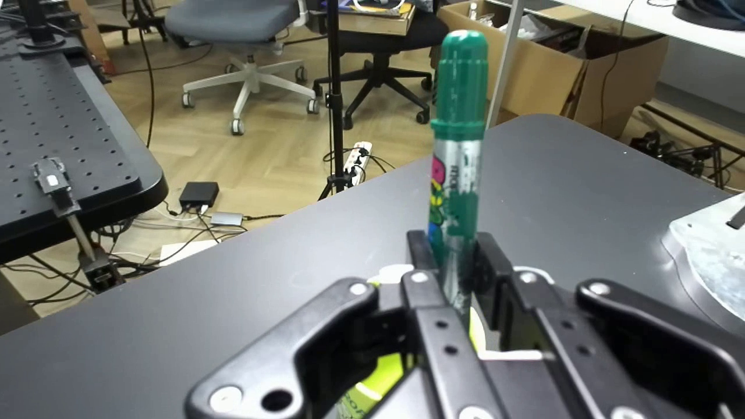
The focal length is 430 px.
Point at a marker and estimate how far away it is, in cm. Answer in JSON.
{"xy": [464, 67], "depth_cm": 13.9}
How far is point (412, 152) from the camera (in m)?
1.93
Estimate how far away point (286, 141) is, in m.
1.97
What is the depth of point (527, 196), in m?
0.49
